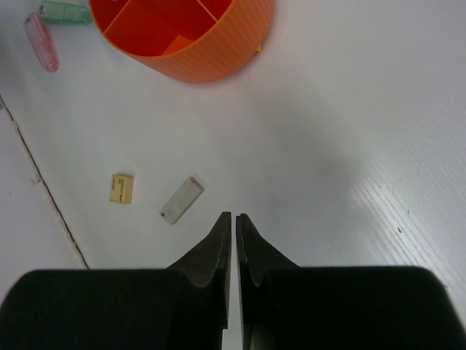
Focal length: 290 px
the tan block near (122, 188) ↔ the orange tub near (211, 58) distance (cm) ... 19
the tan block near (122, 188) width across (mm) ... 26
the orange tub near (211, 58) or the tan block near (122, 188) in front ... orange tub
